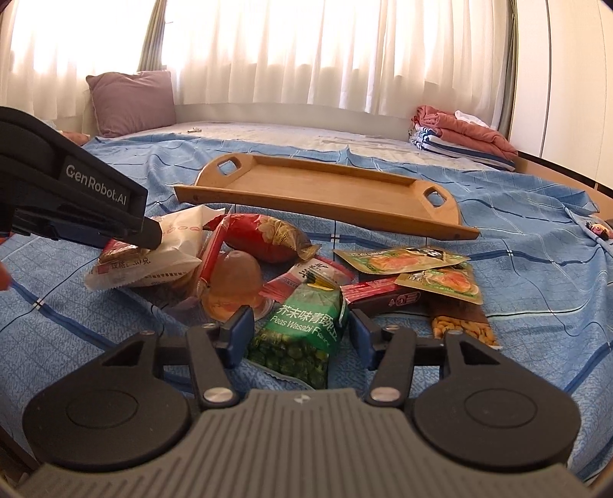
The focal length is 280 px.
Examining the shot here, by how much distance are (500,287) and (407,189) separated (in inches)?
12.18

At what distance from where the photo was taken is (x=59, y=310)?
0.141 m

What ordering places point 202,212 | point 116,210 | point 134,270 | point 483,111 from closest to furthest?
1. point 116,210
2. point 134,270
3. point 202,212
4. point 483,111

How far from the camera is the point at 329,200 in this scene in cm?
38.7

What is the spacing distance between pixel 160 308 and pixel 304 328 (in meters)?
0.090

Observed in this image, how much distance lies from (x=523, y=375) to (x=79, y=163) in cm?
14.3

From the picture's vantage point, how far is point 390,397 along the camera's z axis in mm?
55

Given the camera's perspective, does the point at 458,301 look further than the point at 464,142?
No

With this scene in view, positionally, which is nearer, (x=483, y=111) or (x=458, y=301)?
(x=458, y=301)

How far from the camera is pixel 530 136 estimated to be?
105.6 cm

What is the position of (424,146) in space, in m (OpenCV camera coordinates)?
(0.612, -0.494, 1.291)

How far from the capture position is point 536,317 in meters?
0.180

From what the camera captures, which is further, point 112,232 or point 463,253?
point 463,253

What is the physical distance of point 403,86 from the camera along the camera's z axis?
1470 mm

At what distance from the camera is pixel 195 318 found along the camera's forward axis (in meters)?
0.162

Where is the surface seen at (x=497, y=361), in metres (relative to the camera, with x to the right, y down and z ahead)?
(0.055, 0.033, 0.062)

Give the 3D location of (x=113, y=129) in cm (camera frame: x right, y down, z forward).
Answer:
(-96.6, -58.9, 114.5)

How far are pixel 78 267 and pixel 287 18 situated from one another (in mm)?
1779

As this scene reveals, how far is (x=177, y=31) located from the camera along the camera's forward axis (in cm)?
138.4

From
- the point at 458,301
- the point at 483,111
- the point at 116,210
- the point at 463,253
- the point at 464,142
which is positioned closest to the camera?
the point at 116,210

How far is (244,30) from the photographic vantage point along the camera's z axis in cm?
137.6

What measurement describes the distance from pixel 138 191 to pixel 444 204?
14.94 inches

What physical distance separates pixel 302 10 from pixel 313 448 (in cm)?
189.0
